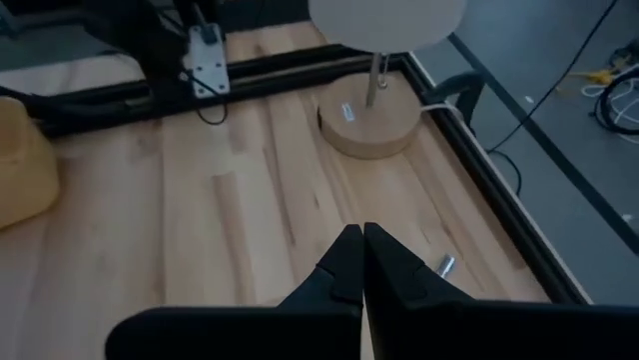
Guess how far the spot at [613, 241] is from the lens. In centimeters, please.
125.9 cm

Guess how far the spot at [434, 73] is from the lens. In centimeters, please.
184.1 cm

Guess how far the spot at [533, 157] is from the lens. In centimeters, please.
149.5 cm

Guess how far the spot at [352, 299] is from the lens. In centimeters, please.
6.0 cm

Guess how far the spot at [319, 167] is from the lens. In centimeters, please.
43.0 cm

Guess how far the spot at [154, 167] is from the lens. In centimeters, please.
43.3 cm

